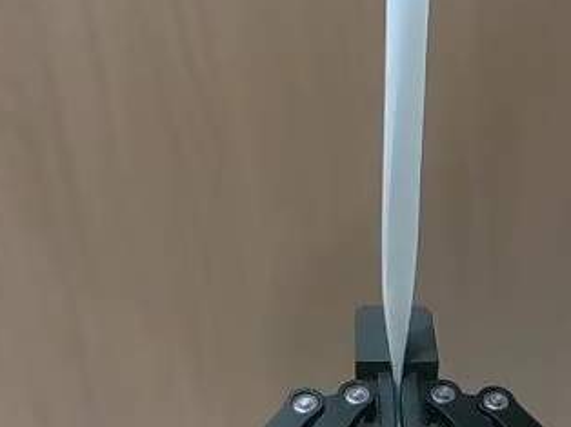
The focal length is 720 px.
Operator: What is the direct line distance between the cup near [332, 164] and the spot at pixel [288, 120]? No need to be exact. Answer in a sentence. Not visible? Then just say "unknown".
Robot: unknown
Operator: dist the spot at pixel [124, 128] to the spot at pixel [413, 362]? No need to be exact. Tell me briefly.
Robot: Around 21 cm, point to point.
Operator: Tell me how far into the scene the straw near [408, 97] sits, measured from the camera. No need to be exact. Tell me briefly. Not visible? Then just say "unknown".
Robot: Roughly 14 cm.
